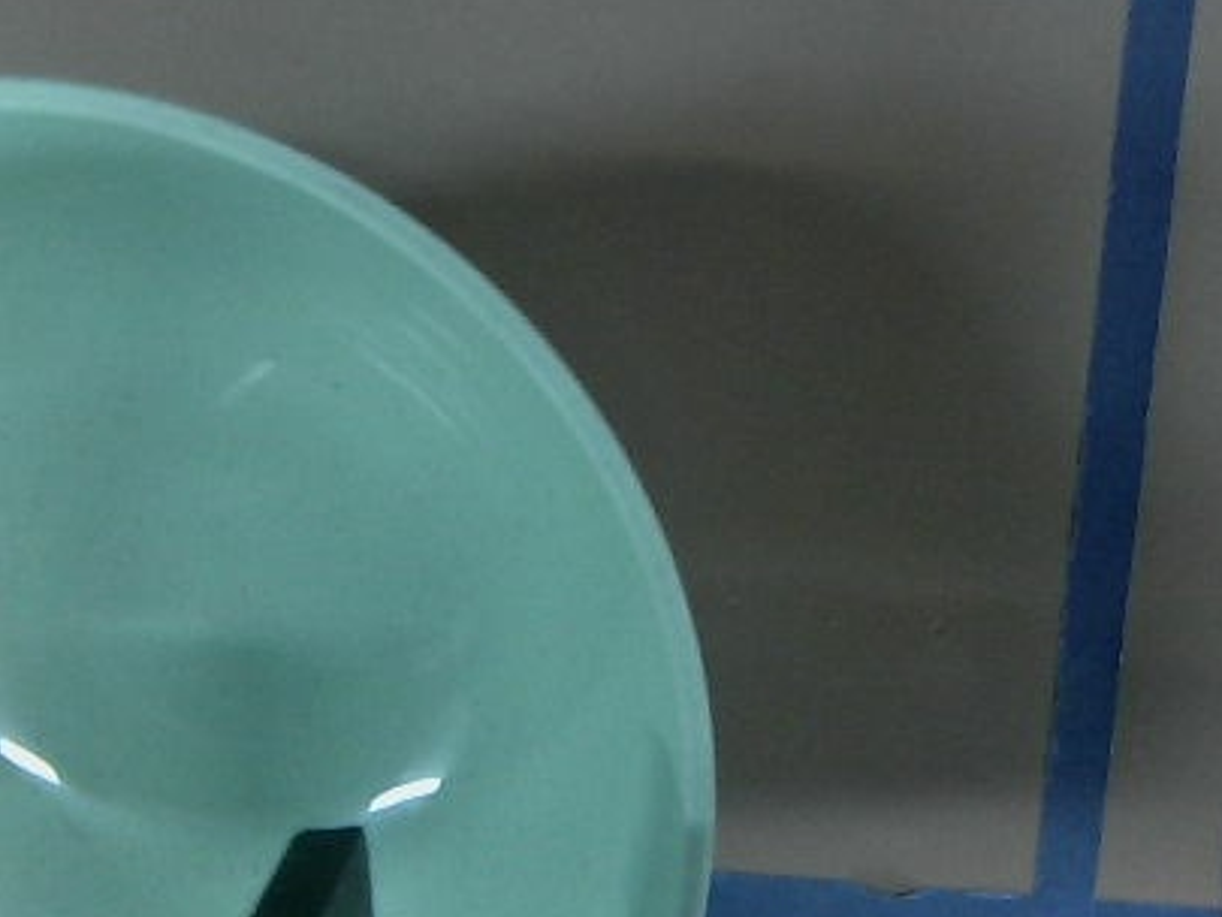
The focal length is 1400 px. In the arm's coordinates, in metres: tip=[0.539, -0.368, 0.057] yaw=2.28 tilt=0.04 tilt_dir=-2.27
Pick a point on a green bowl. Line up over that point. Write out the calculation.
Green bowl: pixel (164, 586)
Where the gripper would land: (767, 699)
Error right in the image ≈ -0.087 m
Error up in the image ≈ 0.021 m
Image right, in the arm's axes = (cos(yaw), sin(yaw)) = (cos(2.28), sin(2.28)) = (-0.651, 0.759)
Image up, in the arm's axes = (-sin(yaw), cos(yaw)) = (-0.759, -0.651)
Move = error right * image right + error up * image up = -0.087 * (-0.651, 0.759) + 0.021 * (-0.759, -0.651) = (0.041, -0.080) m
Goal = tip + move = (0.539, -0.368) + (0.041, -0.080) = (0.580, -0.448) m
Distance to move = sqrt(0.041^2 + (-0.080)^2) = 0.090 m
Lined up to begin with (within 0.02 m)? 0.090 >= 0.02, so no
